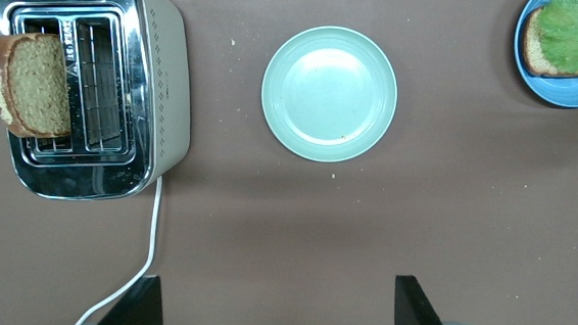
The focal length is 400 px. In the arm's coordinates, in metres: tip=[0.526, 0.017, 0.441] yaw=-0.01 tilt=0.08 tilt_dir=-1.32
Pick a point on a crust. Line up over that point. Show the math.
Crust: at (2, 48)
Going straight down, the gripper lands at: (291, 127)
Gap right in the picture ≈ -0.261 m
Gap up in the picture ≈ 0.111 m
Picture right, in the arm's axes = (cos(yaw), sin(yaw)) = (cos(-0.01), sin(-0.01)) = (1.000, -0.010)
Picture up, in the arm's axes = (-sin(yaw), cos(yaw)) = (0.010, 1.000)
Move = gap right × picture right + gap up × picture up = -0.261 × (1.000, -0.010) + 0.111 × (0.010, 1.000) = (-0.260, 0.114) m
Target = tip + move = (0.526, 0.017) + (-0.260, 0.114) = (0.266, 0.131) m
Distance to move = √((-0.260)² + 0.114²) = 0.284 m
Lined up to begin with (within 0.02 m)? 0.284 ≥ 0.02, so no
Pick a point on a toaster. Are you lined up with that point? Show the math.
Toaster: at (121, 30)
Going straight down, the gripper lands at: (291, 127)
Gap right in the picture ≈ -0.170 m
Gap up in the picture ≈ 0.130 m
Picture right, in the arm's axes = (cos(yaw), sin(yaw)) = (cos(-0.01), sin(-0.01)) = (1.000, -0.010)
Picture up, in the arm's axes = (-sin(yaw), cos(yaw)) = (0.010, 1.000)
Move = gap right × picture right + gap up × picture up = -0.170 × (1.000, -0.010) + 0.130 × (0.010, 1.000) = (-0.169, 0.132) m
Target = tip + move = (0.526, 0.017) + (-0.169, 0.132) = (0.357, 0.149) m
Distance to move = √((-0.169)² + 0.132²) = 0.214 m
Lined up (within 0.02 m)? 0.214 ≥ 0.02, so no
